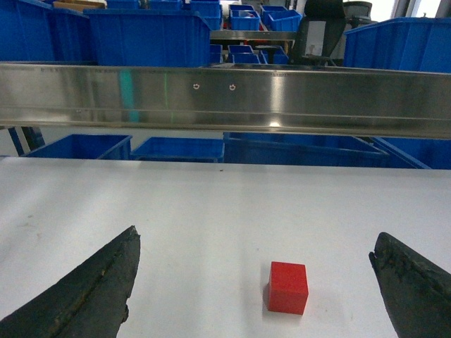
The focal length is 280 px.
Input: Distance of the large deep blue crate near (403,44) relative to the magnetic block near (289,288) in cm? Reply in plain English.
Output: Approximately 91.9 cm.
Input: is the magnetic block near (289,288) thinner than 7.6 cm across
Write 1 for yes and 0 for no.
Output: 1
